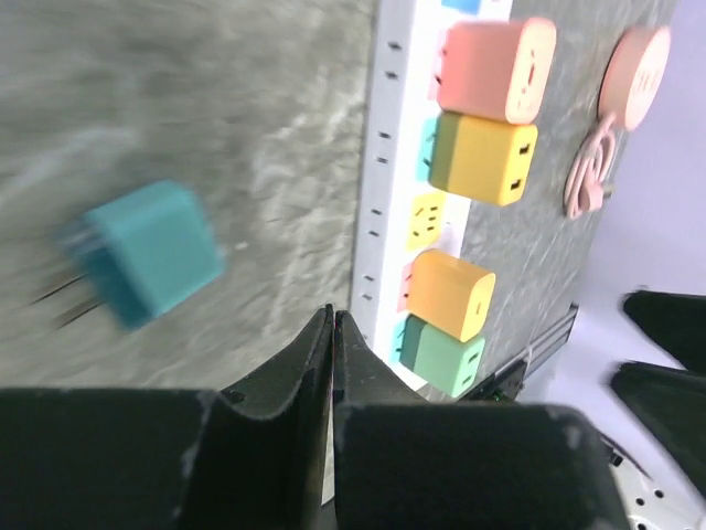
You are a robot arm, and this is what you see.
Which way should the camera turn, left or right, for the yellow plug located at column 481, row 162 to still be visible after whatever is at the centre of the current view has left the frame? Right.
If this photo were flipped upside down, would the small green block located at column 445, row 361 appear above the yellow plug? Yes.
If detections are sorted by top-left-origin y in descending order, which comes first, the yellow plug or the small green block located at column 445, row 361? The small green block.
